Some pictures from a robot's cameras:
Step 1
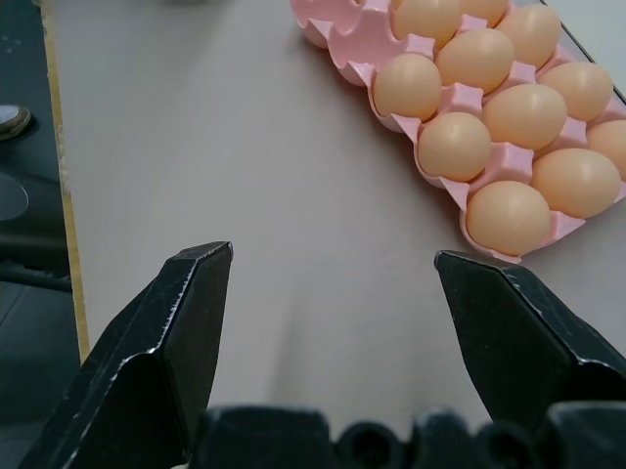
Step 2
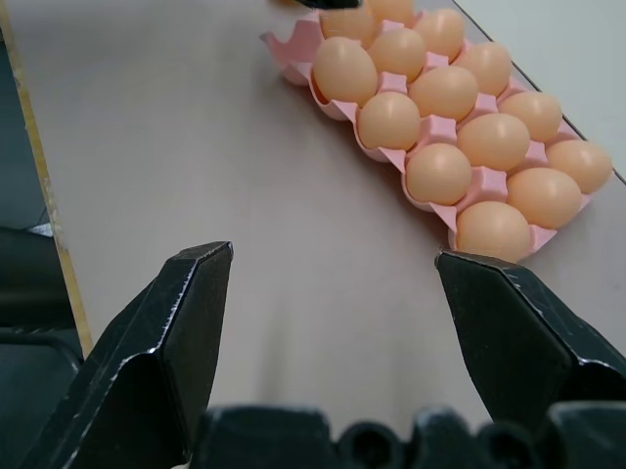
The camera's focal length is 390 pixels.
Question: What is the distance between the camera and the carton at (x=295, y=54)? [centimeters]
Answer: 28.4

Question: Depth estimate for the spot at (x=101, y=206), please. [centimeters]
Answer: 22.5

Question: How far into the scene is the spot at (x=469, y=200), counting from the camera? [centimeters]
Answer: 22.9

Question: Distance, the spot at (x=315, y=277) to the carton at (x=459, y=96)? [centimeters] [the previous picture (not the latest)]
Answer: 13.0

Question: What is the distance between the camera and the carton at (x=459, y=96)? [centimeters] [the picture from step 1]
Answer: 21.6

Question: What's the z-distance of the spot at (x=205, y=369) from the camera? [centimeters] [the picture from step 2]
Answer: 7.5

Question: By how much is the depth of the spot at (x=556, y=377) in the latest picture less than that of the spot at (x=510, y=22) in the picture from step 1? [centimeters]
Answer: 17.8

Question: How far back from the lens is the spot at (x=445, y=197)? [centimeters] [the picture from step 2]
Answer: 21.7

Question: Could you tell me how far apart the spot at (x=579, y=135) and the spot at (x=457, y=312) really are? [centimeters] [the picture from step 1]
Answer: 18.3

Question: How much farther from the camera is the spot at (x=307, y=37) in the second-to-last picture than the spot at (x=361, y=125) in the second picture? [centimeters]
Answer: 4.0

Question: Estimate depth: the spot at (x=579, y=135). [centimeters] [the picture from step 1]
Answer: 21.4

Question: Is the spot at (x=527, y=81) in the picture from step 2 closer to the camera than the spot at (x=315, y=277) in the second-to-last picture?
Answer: No

